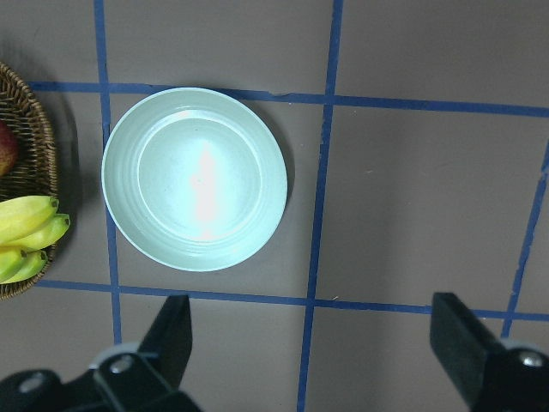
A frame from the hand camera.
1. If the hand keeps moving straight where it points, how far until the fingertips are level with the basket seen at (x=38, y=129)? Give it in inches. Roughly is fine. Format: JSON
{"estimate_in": 11}
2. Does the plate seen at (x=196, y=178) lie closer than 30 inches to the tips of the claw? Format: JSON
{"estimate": true}
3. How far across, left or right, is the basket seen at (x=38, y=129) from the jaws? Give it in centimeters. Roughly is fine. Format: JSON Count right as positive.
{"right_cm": -27}
